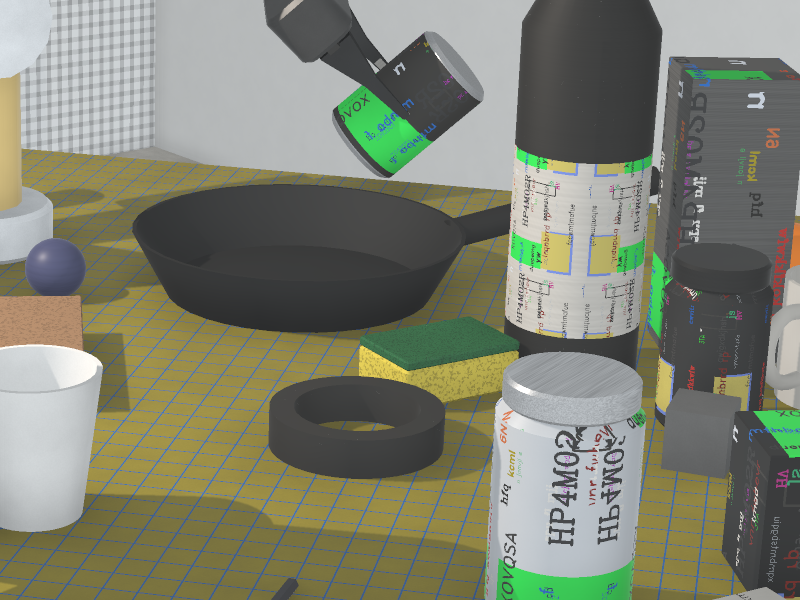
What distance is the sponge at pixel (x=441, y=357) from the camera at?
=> Approximately 4.5 feet
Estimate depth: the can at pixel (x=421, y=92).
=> Approximately 5.9 feet
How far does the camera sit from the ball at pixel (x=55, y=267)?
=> Approximately 5.0 feet
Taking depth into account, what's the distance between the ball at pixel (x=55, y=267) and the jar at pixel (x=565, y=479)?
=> Approximately 1.9 feet
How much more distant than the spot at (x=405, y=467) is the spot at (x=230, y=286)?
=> Approximately 0.7 feet
